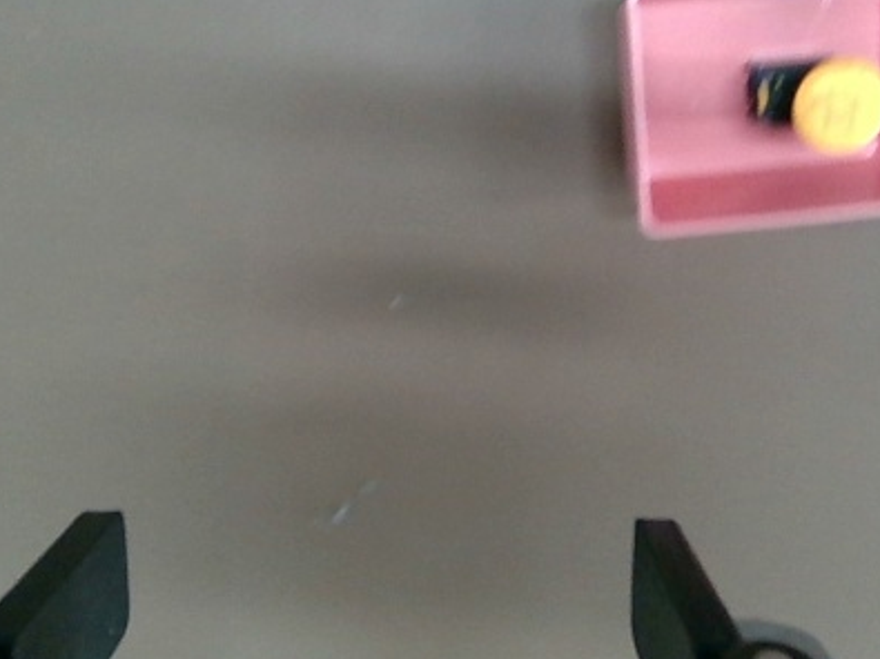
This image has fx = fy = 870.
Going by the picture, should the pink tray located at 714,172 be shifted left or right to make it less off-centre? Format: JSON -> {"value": "left"}
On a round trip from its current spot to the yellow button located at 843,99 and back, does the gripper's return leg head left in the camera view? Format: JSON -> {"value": "yes"}
